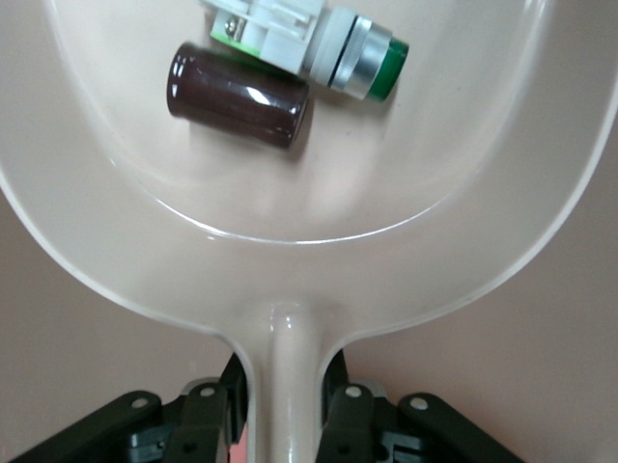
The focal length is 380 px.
Which direction, right or left as seen by the camera, moves the green cap at (x=389, y=70) horizontally farther from the dark brown cylinder at (x=238, y=95)?
(A) right (B) left
(A) right

Starting at the green cap at (x=389, y=70) and applying the offset to the dark brown cylinder at (x=238, y=95) twice, on which side of the dark brown cylinder at (x=238, y=95) do you land, left or right?
(A) left (B) right
(A) left

